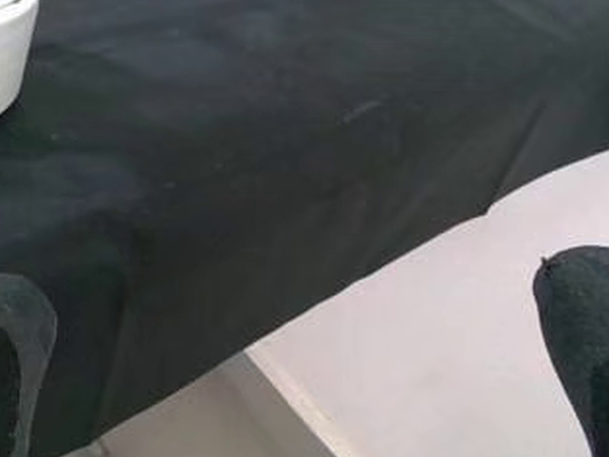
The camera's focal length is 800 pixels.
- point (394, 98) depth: 41.6 centimetres
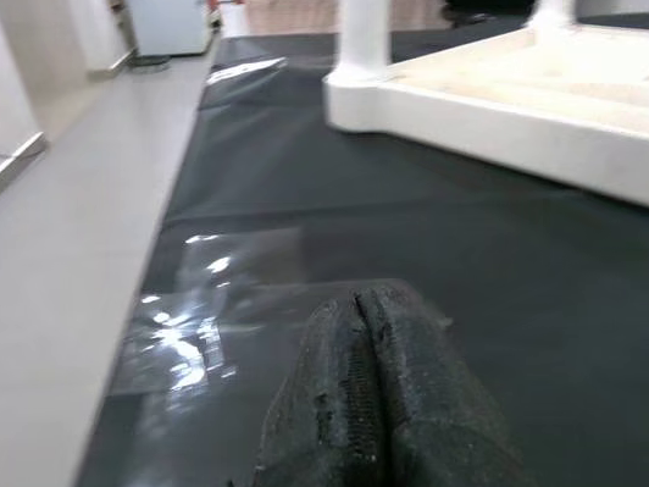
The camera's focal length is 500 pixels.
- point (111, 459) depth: 16.0 centimetres
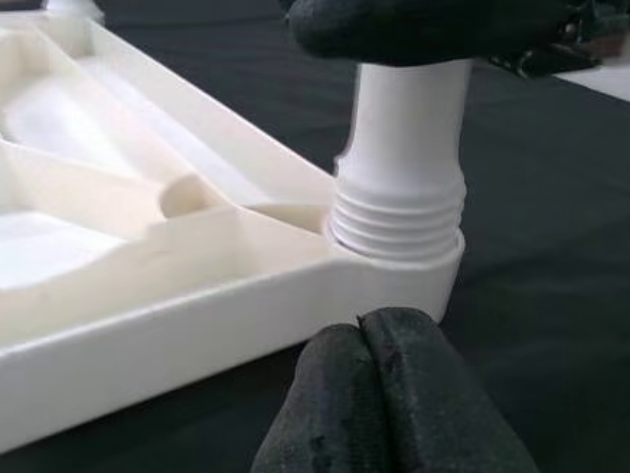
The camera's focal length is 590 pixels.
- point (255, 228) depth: 22.3 centimetres
